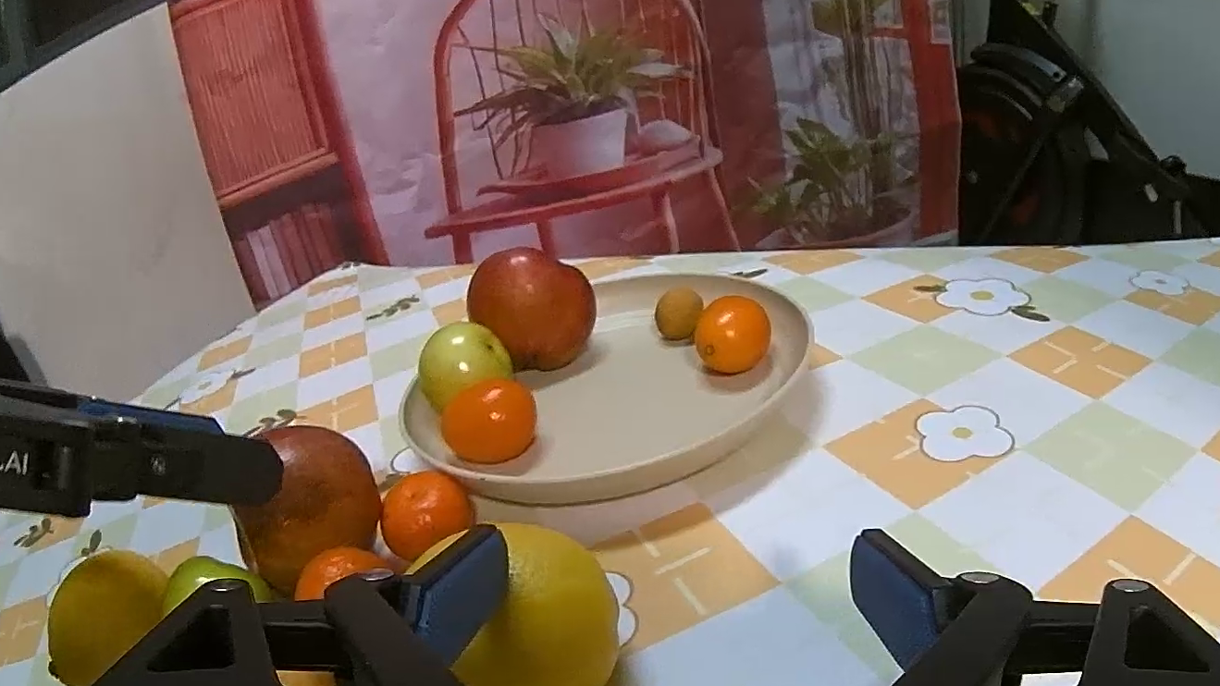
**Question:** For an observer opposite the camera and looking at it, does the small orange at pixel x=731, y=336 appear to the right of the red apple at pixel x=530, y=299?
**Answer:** no

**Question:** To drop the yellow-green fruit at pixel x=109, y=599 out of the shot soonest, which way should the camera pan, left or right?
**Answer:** right

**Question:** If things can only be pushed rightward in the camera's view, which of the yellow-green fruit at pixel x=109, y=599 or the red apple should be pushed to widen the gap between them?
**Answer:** the red apple

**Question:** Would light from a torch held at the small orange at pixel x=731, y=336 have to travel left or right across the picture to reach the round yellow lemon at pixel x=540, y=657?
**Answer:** left

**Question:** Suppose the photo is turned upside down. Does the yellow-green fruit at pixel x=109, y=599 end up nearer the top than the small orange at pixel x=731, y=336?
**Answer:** yes

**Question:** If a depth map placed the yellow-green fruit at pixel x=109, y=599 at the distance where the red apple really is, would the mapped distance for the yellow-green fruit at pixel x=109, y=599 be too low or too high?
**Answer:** too high

